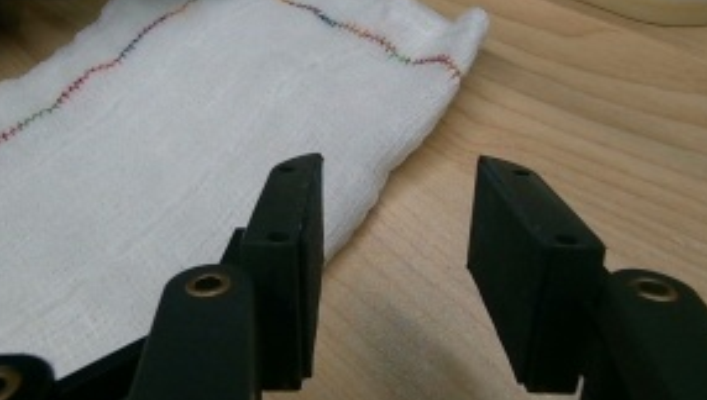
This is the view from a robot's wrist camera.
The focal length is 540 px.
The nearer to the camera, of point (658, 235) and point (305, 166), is point (305, 166).
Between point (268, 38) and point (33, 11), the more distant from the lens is point (33, 11).
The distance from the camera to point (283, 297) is 7.3cm.
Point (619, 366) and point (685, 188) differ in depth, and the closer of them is point (619, 366).
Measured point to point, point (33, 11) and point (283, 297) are 22.0cm apart.
